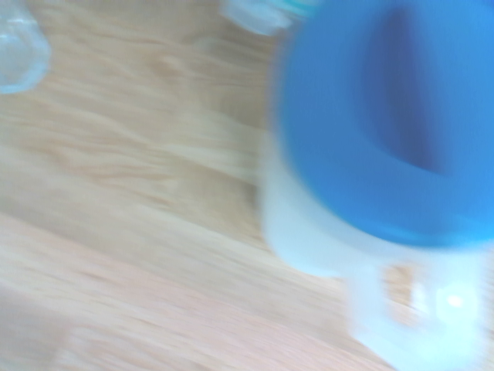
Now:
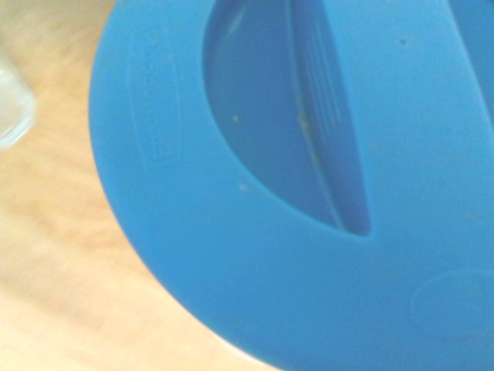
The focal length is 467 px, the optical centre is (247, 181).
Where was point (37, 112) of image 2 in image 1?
[51, 58]
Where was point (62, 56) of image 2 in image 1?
[73, 5]
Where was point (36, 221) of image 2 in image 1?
[55, 157]
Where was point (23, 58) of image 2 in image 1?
[37, 9]
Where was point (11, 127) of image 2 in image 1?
[29, 73]
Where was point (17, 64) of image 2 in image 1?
[31, 14]
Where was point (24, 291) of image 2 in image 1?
[46, 218]
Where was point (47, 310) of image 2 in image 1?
[68, 235]
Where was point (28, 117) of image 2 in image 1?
[44, 63]
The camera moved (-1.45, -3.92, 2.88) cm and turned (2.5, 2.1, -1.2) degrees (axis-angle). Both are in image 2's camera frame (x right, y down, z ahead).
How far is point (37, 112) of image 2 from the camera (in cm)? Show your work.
Same point in image 1: (51, 58)
Lens distortion: small
Without the rotation = (51, 58) rotated by (-2.5, -2.1, 1.2) degrees = (35, 74)
Disparity in y = 74 − 112 = -38 px
Pixels from centre = 74 − 181 = -107 px
Depth = (focal length × move down − pixels from centre × move ahead) / disparity = (467 × (-3.92) − (-107) × 2.88) / (-38) = (-1830.64 − (-308.16)) / (-38) = -1522.48 / (-38) = 40.1 cm
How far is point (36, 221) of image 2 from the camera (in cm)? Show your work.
Same point in image 1: (55, 157)
Lens distortion: small
Without the rotation = (55, 157) rotated by (-2.5, -2.1, 1.2) degrees = (35, 173)
Disparity in y = 173 − 221 = -48 px
Pixels from centre = 173 − 181 = -8 px
Depth = (focal length × move down − pixels from centre × move ahead) / disparity = (467 × (-3.92) − (-8) × 2.88) / (-48) = (-1830.64 − (-23.04)) / (-48) = -1807.6 / (-48) = 37.7 cm
